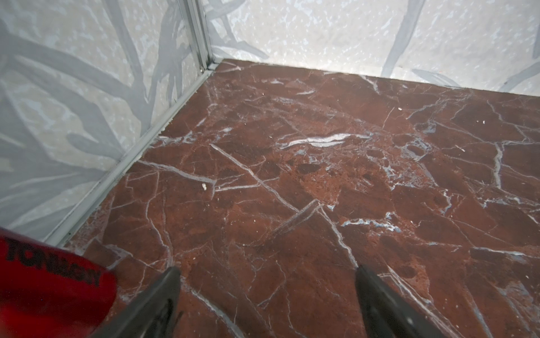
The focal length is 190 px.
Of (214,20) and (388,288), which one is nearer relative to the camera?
(388,288)

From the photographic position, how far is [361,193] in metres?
0.206

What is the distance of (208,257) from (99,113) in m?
0.248

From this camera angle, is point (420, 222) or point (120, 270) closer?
point (120, 270)

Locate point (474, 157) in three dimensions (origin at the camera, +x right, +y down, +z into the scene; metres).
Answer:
(0.258, -0.013, 0.237)

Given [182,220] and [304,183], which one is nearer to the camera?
[182,220]

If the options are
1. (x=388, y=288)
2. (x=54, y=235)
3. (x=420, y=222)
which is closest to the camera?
(x=388, y=288)

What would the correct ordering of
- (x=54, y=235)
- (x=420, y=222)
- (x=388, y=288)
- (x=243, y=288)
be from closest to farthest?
(x=388, y=288) → (x=243, y=288) → (x=420, y=222) → (x=54, y=235)

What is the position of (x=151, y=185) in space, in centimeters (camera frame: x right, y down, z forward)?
(-13.1, 1.8, 21.2)

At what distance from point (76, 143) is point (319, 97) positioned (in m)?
0.346

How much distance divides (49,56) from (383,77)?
477mm

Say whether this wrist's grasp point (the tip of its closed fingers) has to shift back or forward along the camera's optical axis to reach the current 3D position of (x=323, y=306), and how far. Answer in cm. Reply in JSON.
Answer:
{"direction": "forward", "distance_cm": 5.1}

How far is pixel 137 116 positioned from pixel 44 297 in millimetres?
275

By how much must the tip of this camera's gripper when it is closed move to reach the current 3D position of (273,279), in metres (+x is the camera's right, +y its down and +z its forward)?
(0.004, 0.036, 0.062)

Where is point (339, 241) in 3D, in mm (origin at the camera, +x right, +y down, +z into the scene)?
(66, 63, 175)

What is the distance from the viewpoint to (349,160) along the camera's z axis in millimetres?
233

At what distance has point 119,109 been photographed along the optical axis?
0.284m

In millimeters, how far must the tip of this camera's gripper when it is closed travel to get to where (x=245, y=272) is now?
75

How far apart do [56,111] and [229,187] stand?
21.6 centimetres

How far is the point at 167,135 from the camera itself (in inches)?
10.26

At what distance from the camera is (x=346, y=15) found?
334 mm

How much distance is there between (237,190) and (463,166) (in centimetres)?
27.1

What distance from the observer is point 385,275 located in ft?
0.520

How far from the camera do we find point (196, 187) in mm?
211

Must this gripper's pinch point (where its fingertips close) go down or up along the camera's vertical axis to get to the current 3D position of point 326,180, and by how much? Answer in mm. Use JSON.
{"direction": "up", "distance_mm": 38}

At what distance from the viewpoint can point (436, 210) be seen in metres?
0.193

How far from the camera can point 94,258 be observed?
16.7 cm
